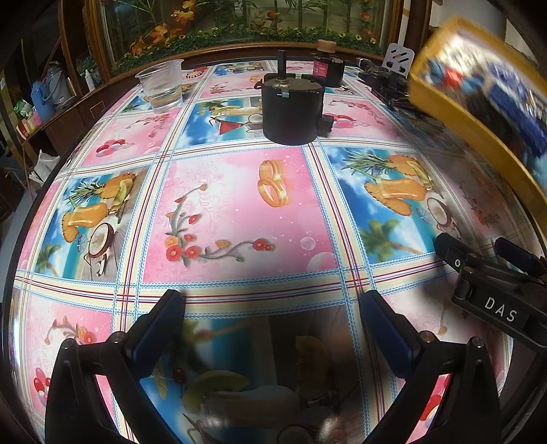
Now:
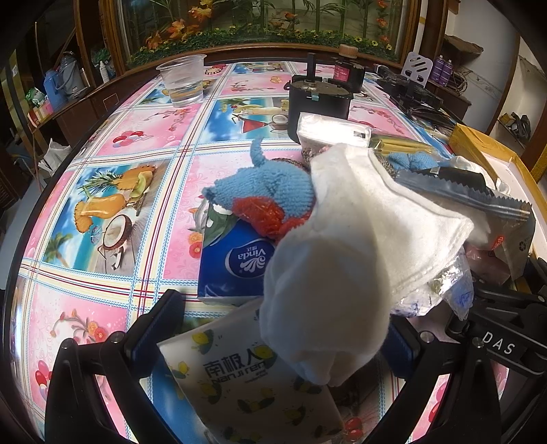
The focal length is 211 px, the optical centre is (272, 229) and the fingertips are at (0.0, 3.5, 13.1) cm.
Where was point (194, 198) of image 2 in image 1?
[171, 203]
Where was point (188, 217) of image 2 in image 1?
[165, 221]
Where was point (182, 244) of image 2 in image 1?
[159, 248]
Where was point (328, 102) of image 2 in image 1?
[300, 98]
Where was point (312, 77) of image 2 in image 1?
[284, 74]
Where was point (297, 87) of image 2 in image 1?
[269, 86]
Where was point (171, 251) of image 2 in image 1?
[149, 256]
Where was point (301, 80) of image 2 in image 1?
[272, 78]
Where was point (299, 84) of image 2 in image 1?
[271, 82]
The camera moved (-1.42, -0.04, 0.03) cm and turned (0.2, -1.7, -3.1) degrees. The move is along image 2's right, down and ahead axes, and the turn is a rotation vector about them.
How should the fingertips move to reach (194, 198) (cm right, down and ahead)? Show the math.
Same point in image 1: (171, 203)
Lens distortion: too large to triangulate
Depth ~ 15.7 cm
Right of the camera ~ -6.1 cm
Down from the camera ~ -2.5 cm
Offset = (right, down, depth) - fingertips = (-6.1, -2.5, 15.7) - (0.0, 3.5, 13.1) = (-6.1, -6.0, 2.6) cm
Between the fingers? no
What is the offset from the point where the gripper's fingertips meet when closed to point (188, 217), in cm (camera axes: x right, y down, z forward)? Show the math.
Same point in image 1: (165, 221)
Lens distortion: too large to triangulate
Depth ~ 14.7 cm
Right of the camera ~ -6.2 cm
Down from the camera ~ -1.0 cm
Offset = (right, down, depth) - fingertips = (-6.2, -1.0, 14.7) - (0.0, 3.5, 13.1) = (-6.2, -4.5, 1.6) cm
Between the fingers? no
